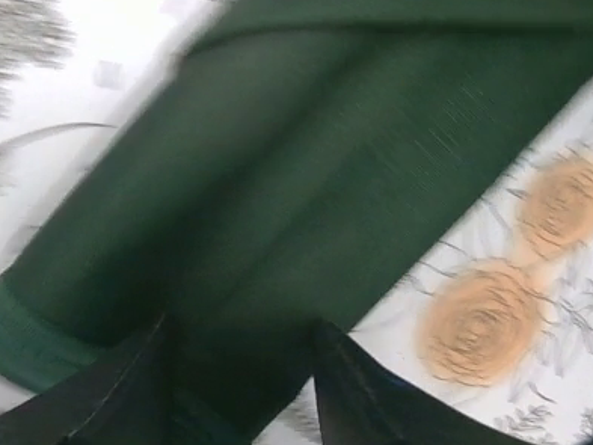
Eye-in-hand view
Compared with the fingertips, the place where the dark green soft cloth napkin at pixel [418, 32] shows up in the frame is higher.
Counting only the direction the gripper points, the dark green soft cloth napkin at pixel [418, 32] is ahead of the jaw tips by 47 millimetres.
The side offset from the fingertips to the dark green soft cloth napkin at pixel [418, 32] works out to 41 millimetres to the right.
